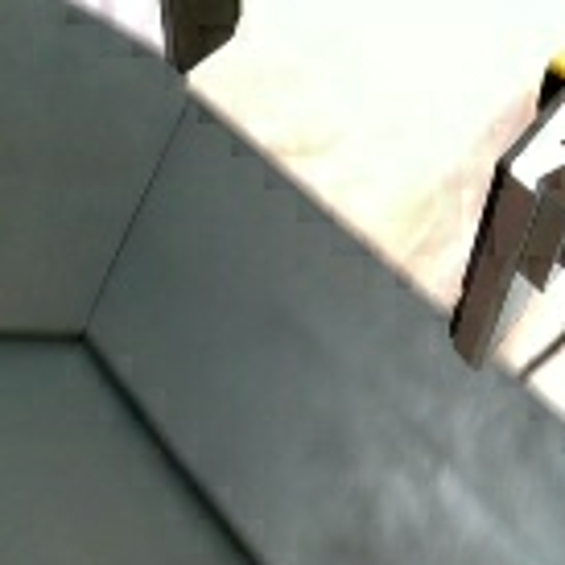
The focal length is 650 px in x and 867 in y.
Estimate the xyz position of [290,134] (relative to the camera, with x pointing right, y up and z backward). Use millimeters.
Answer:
(9, 115, -672)

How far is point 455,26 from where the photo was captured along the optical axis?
0.598 m

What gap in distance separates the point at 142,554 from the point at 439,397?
0.701 ft

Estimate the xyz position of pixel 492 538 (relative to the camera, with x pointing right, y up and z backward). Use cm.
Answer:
(13.0, -11.9, -39.7)

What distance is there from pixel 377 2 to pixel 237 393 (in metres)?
0.346

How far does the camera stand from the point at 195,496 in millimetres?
429

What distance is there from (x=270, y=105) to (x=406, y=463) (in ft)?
1.192

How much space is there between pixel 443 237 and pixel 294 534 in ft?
0.905

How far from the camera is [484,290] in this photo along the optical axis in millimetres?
124

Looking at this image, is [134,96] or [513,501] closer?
[513,501]

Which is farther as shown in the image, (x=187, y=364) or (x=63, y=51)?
(x=63, y=51)

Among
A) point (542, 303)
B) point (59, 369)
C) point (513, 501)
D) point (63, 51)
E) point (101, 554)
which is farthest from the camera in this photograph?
point (542, 303)

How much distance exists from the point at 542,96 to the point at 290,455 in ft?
0.909

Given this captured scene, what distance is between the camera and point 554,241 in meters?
0.109

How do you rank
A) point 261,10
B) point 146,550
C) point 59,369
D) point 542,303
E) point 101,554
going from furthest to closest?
point 261,10 → point 542,303 → point 59,369 → point 146,550 → point 101,554

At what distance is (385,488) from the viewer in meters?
0.415

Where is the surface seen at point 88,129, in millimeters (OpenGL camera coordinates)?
(-153, 90, -511)

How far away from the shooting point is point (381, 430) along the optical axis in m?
0.435

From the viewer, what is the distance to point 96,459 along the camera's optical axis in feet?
1.314

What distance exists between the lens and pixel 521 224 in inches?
4.41

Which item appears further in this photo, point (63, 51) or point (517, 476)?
point (63, 51)

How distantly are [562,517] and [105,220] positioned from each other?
1.205ft

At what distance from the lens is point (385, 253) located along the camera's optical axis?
60.8 centimetres
